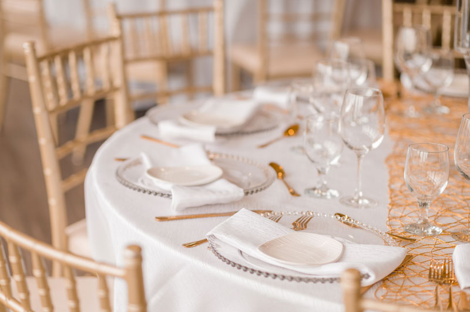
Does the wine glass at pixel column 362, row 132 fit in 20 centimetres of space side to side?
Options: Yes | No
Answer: Yes
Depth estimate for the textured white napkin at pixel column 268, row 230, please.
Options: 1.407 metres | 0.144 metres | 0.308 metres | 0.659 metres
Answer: 1.407 metres
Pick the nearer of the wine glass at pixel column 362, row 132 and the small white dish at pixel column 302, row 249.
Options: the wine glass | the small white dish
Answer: the small white dish
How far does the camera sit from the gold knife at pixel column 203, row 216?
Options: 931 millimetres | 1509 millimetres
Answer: 1509 millimetres
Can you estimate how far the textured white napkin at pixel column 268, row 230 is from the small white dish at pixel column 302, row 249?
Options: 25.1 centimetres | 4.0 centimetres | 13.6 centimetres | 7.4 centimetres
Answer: 7.4 centimetres
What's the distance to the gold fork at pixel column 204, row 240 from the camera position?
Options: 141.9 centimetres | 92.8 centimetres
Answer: 141.9 centimetres
